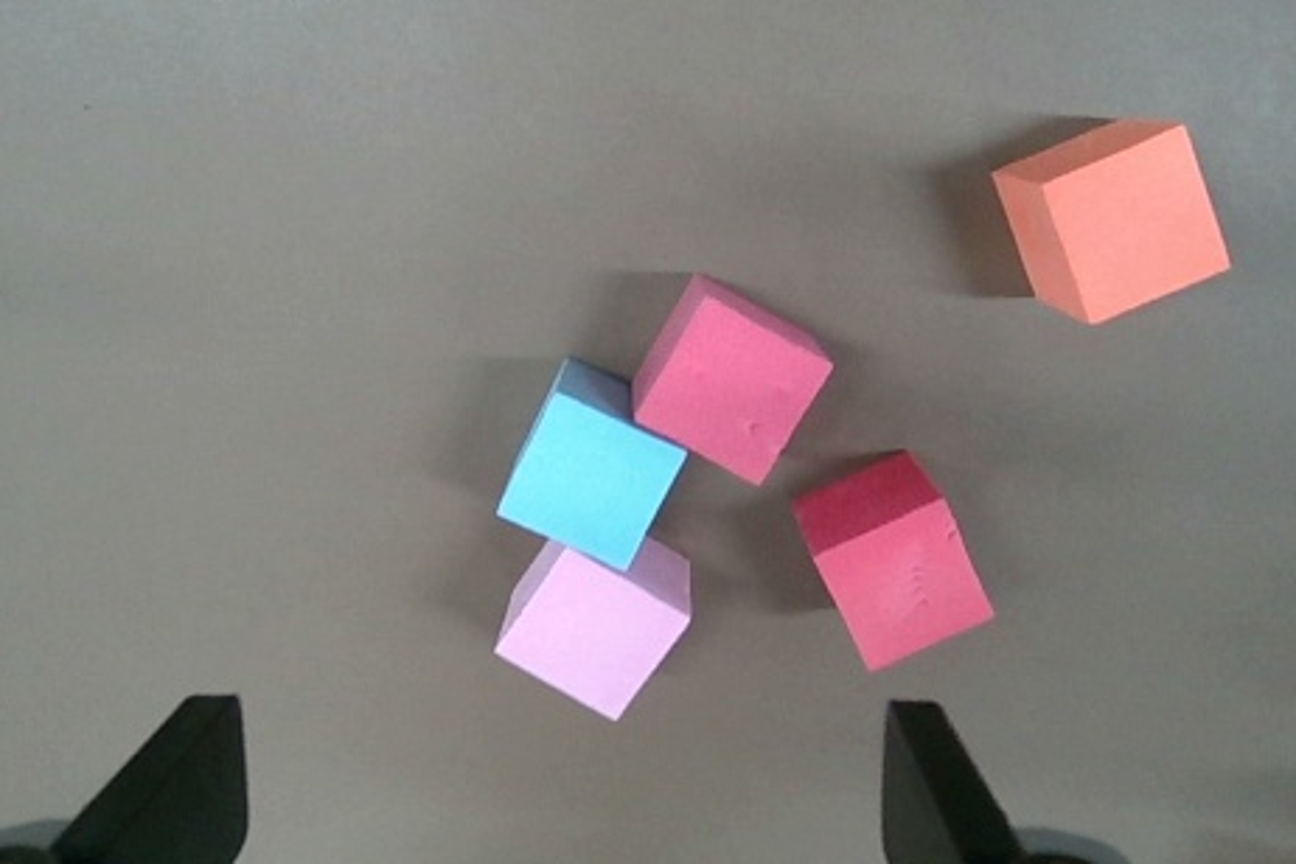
Query: Before I do anything, I need to know how wide the red block located at [882, 534] is.
[A] 1.9 cm [B] 6.0 cm [C] 3.3 cm
Result: B
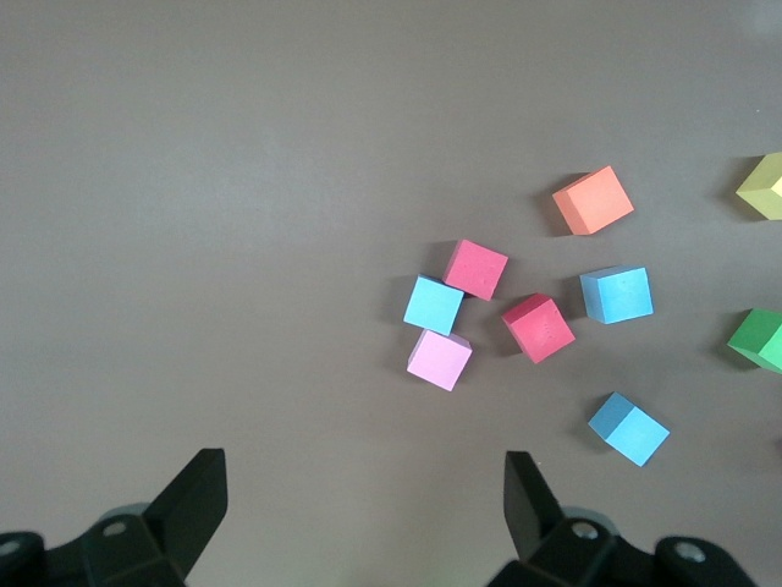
Query: Before I do anything, I need to know how wide the pale pink block located at [438, 360] is.
[A] 4.7 cm [B] 6.7 cm
Result: B
